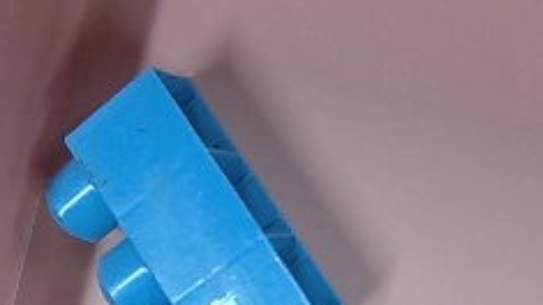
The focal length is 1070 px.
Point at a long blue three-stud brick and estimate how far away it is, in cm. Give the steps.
Position in the image: (211, 253)
Edge pixels: (102, 290), (259, 183)
Size in pixels = sqrt((259 - 102)^2 + (290 - 183)^2) = 190 px
Actual size ≈ 5.9 cm
Distance = focal length * actual size / size in pixels = 1070 * 5.9 / 190 = 33.2 cm
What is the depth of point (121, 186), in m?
0.328
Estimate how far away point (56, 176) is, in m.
0.343
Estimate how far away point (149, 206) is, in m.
0.326
